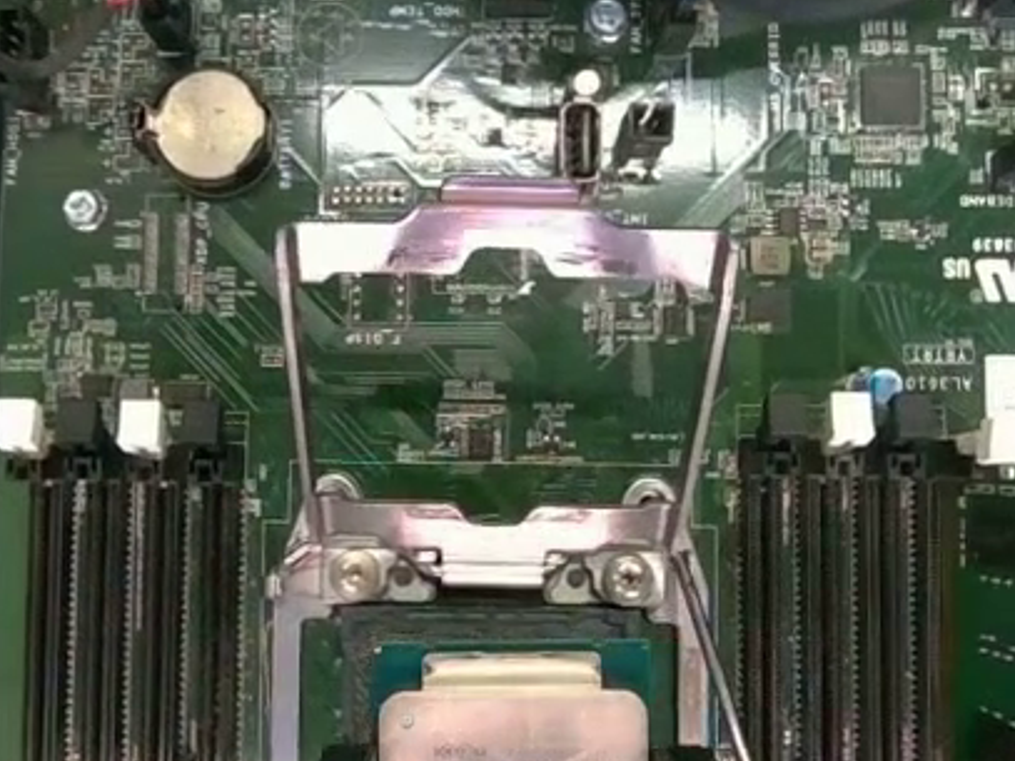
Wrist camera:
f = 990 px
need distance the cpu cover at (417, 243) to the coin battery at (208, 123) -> ~0.064 m
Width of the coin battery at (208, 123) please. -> Best guess: 0.022 m.
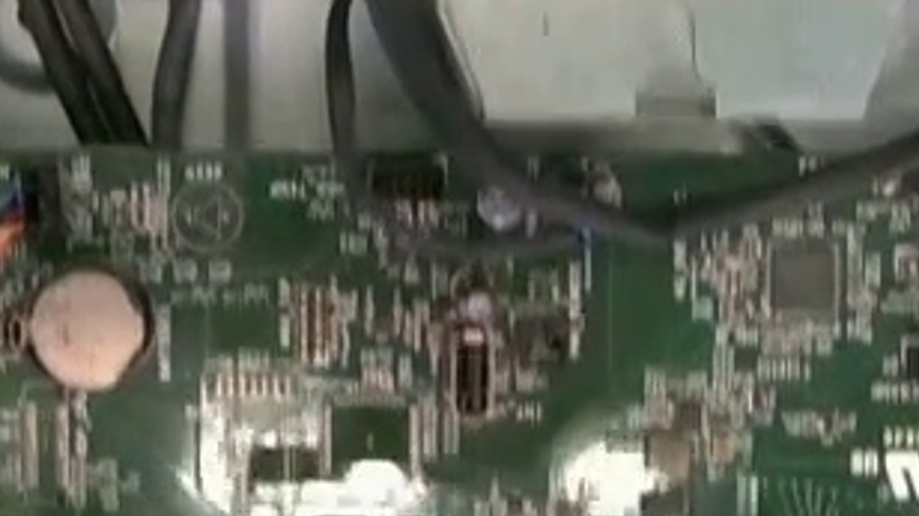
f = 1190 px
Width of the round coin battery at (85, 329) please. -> Best guess: 0.020 m.
